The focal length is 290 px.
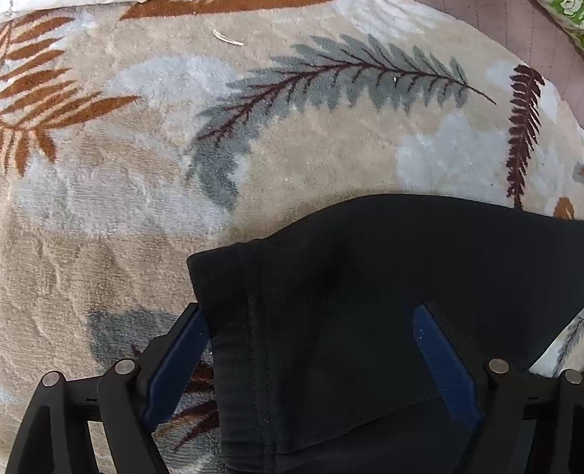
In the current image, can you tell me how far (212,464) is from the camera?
0.385ft

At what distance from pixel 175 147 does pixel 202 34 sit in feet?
0.253

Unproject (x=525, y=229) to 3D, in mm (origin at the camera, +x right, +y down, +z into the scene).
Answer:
(181, -4, 176)

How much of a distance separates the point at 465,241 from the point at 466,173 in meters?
0.052

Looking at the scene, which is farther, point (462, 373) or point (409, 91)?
point (409, 91)

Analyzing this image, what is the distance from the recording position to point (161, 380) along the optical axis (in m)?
0.072

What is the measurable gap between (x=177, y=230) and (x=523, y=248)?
0.770ft

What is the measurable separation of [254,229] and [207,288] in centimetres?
3.7

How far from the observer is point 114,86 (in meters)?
0.124

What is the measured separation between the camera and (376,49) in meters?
0.169

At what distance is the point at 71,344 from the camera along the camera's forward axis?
0.352ft

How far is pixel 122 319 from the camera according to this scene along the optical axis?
11.8 centimetres

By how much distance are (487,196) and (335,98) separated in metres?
0.130

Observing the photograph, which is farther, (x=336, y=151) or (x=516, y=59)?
(x=516, y=59)

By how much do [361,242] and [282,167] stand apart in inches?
2.13

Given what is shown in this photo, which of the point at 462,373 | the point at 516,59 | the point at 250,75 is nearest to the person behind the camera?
the point at 462,373

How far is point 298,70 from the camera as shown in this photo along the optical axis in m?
0.152

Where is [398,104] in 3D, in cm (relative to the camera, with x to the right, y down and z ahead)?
(6.8, -8.6, 16.7)

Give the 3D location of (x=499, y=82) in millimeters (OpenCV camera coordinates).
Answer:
(202, -152, 205)

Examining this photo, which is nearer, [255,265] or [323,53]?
[255,265]

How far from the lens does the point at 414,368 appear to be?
0.450 ft

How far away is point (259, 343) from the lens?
12.0cm

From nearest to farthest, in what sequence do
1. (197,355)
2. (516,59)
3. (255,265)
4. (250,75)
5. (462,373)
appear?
1. (462,373)
2. (197,355)
3. (255,265)
4. (250,75)
5. (516,59)
